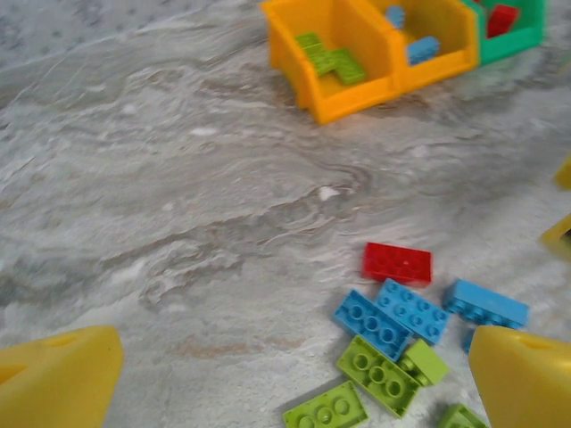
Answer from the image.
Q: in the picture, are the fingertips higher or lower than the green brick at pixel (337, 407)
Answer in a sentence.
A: In the picture, the fingertips appear higher than the green brick at pixel (337, 407).
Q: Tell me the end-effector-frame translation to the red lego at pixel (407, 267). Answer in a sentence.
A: The hand-frame displacement from the fingertips to the red lego at pixel (407, 267) is 10.9 cm right, 11.8 cm down and 21.3 cm forward.
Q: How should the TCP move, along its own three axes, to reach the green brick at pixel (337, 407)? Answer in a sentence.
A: Shift 3.7 cm right, 19.6 cm down and 12.1 cm forward.
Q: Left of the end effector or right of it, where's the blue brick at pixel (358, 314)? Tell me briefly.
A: right
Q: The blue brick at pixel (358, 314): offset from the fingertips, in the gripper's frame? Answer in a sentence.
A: The fingertips will meet the blue brick at pixel (358, 314) after a gripper-frame move of 5.9 cm right, 14.8 cm down and 18.1 cm forward.
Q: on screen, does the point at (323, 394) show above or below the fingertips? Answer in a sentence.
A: In the 2D image, the point at (323, 394) is below the fingertips.
